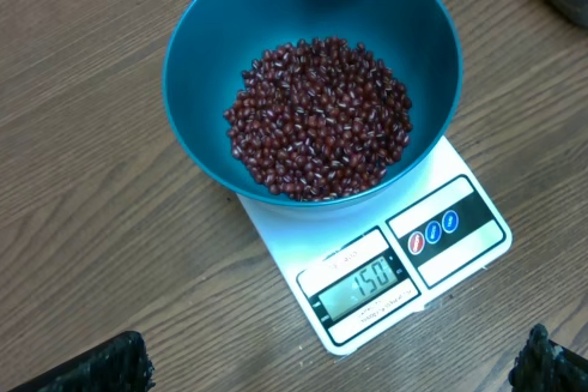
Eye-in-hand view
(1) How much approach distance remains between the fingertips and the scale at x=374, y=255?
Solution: Approximately 15.8 cm.
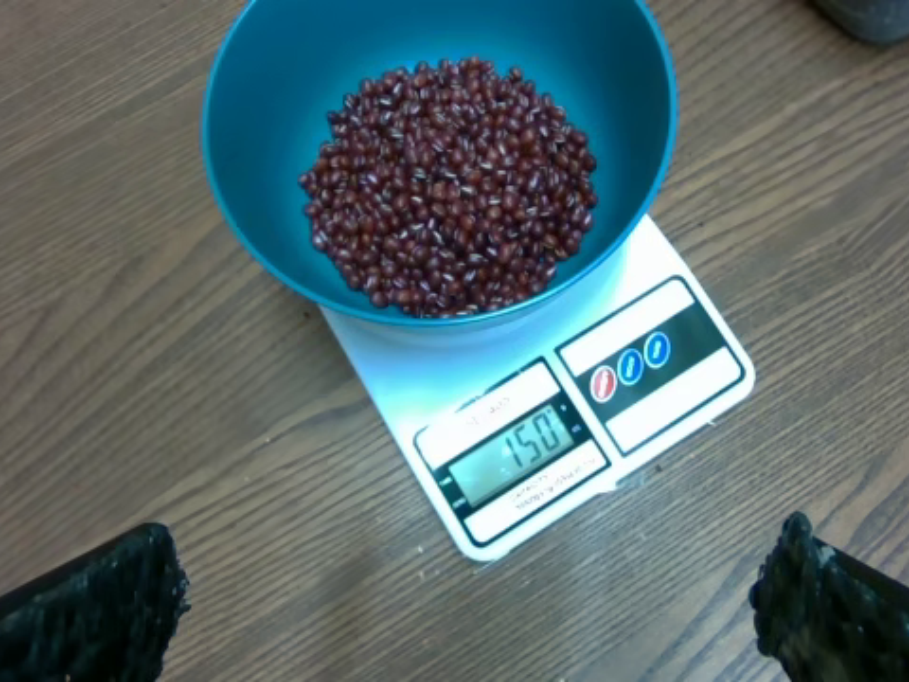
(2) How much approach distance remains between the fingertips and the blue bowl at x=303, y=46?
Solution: Approximately 21.0 cm.
